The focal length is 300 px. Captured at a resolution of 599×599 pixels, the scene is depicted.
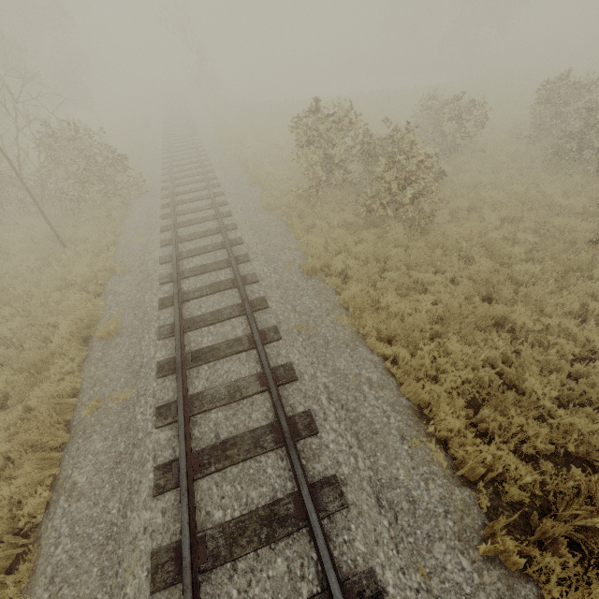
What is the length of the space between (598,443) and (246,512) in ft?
17.0

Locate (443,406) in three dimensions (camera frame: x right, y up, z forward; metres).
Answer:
(2.46, -1.83, 5.12)

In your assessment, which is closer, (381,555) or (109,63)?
(381,555)

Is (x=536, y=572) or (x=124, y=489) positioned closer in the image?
(x=536, y=572)

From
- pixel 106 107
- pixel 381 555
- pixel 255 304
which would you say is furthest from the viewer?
pixel 106 107

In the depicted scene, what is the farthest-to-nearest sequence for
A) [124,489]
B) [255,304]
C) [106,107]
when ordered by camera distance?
[106,107] → [255,304] → [124,489]

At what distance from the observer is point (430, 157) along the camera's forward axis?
9.77 meters

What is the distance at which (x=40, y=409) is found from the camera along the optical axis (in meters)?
5.61

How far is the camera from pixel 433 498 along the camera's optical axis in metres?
4.05

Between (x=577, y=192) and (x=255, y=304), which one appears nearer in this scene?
(x=255, y=304)

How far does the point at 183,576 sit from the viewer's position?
3391 mm

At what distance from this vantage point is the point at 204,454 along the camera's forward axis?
454 centimetres

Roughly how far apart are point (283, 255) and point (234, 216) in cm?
307

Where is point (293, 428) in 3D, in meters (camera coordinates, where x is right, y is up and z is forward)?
(-0.10, -2.02, 4.71)

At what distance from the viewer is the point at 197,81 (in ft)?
104

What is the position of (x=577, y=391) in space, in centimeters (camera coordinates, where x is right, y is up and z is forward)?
(481, -160, 519)

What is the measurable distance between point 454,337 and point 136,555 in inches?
243

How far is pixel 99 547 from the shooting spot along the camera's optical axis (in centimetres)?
397

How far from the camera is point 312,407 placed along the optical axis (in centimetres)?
501

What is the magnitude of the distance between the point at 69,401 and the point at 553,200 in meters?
14.8
